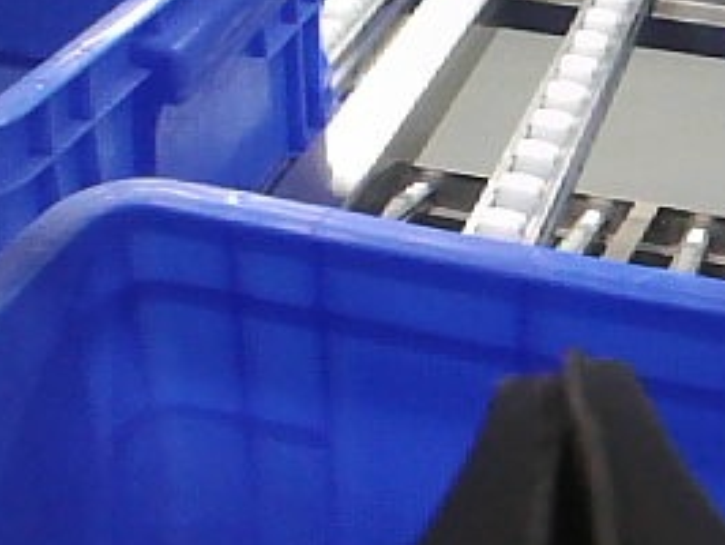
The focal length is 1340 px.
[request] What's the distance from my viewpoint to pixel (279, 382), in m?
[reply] Around 0.449 m.
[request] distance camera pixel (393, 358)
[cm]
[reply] About 42.6 cm from the camera.
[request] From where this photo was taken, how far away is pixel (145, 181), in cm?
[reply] Approximately 43.6 cm.
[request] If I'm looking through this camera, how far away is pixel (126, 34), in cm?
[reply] About 53.4 cm from the camera.
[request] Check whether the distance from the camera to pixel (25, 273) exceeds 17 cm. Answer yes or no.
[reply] yes
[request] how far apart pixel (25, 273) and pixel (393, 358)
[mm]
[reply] About 110 mm, straight-line.
